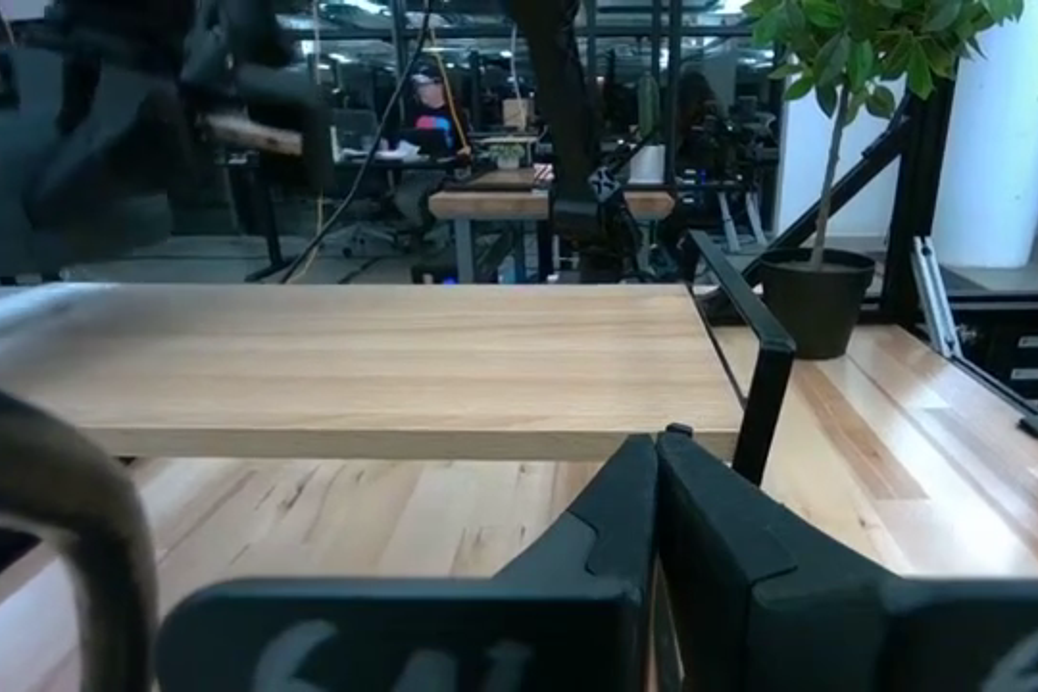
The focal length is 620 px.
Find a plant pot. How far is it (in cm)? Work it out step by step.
Location: (814, 298)
Edge pixels: (817, 271), (817, 358)
Size in the image = 358 − 271 = 87 px
Actual size ≈ 9.2 cm
Distance = focal length × actual size / size in the image = 620 × 9.2 / 87 = 65.6 cm
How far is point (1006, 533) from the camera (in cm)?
37.5
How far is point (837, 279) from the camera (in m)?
0.612
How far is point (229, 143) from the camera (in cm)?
30.9
